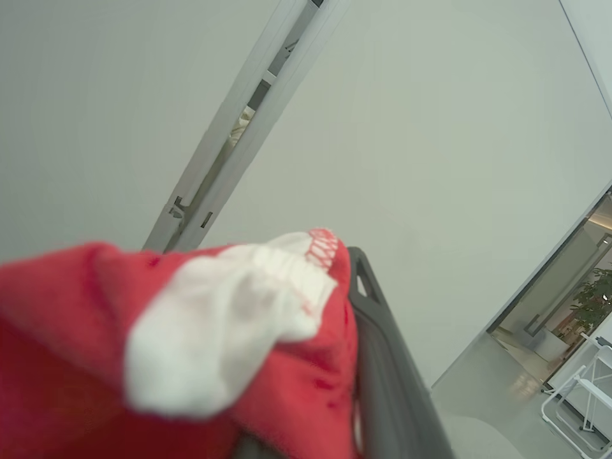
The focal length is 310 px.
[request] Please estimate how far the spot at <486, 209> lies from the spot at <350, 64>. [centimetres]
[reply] 38.4 centimetres
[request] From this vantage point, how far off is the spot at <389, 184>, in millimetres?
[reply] 539 millimetres
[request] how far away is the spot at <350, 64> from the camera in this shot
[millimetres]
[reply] 457 millimetres
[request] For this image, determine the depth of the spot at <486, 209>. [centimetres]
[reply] 61.5 centimetres
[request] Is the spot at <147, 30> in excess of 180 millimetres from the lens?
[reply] yes
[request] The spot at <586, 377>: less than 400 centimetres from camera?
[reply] yes
